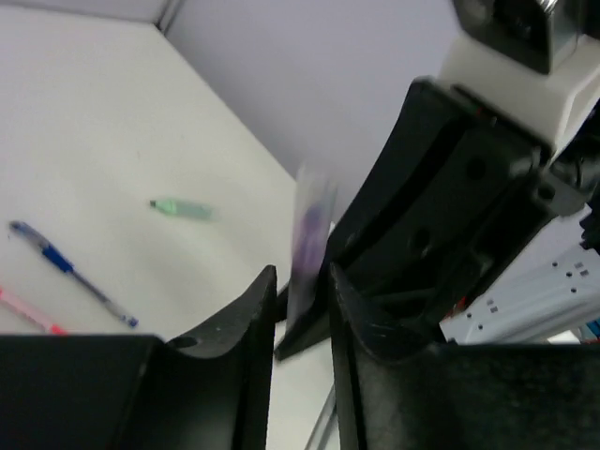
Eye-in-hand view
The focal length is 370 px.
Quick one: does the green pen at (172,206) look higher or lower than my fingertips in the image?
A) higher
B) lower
A) higher
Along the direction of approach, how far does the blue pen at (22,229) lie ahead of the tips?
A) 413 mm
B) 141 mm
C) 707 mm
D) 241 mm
B) 141 mm
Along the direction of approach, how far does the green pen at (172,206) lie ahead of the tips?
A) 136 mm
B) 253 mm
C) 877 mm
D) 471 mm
B) 253 mm
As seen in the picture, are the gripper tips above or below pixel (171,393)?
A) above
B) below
A) above
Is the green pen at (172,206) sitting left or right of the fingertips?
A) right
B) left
B) left
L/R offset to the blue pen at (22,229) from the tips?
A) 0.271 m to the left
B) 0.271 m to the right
A) 0.271 m to the left
